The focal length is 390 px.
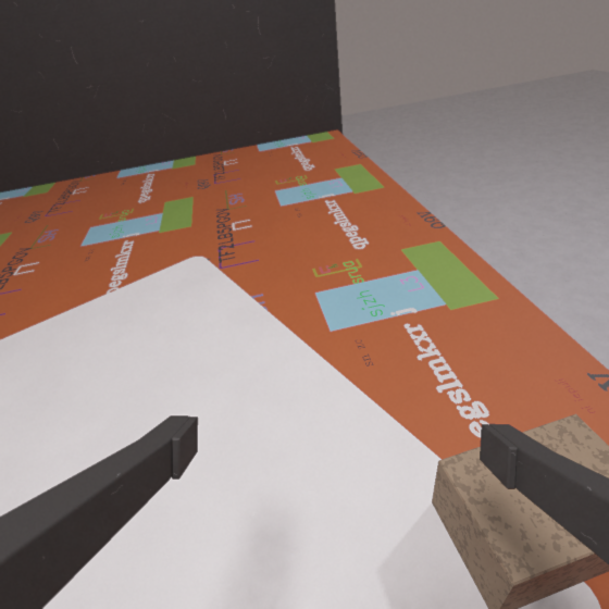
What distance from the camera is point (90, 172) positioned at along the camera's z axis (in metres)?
0.860

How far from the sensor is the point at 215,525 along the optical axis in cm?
24.4

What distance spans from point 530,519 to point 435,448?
3.45 inches

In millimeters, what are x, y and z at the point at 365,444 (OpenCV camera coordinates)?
(43, 98, 275)

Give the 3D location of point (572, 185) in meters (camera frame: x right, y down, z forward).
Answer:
(1.614, -0.717, 2.363)

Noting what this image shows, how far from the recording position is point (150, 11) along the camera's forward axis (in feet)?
2.367

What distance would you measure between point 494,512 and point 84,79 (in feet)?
3.085

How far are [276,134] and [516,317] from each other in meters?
0.713

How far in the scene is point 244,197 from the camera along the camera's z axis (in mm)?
660

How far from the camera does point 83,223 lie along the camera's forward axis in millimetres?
656

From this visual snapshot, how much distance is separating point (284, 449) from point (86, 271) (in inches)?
15.69

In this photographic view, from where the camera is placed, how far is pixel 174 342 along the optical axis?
1.267 ft

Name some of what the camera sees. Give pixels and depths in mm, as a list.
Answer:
- box (512, 527): 179 mm

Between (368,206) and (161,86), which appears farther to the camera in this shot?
(161,86)

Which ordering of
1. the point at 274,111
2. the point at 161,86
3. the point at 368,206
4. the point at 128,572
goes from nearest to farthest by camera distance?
the point at 128,572, the point at 368,206, the point at 161,86, the point at 274,111

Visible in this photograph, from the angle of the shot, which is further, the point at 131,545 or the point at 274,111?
the point at 274,111

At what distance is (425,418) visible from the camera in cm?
28.7

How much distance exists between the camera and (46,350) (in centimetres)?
40.0
